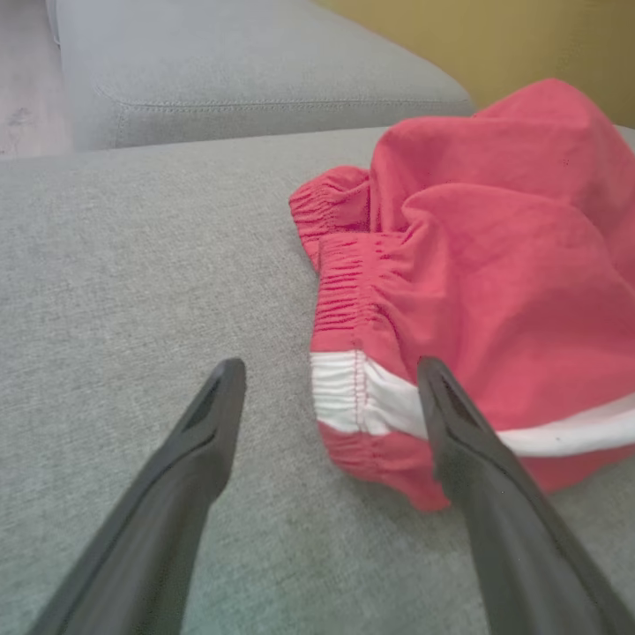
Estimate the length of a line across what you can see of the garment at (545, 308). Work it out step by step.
Real span ~ 13.6 cm
Endpoints: (452, 118), (619, 460)
Apparent span = sqrt((619 - 452)**2 + (460 - 118)**2) = 381 px
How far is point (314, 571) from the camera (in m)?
0.111
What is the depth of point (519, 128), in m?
0.153
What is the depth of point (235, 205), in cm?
22.9
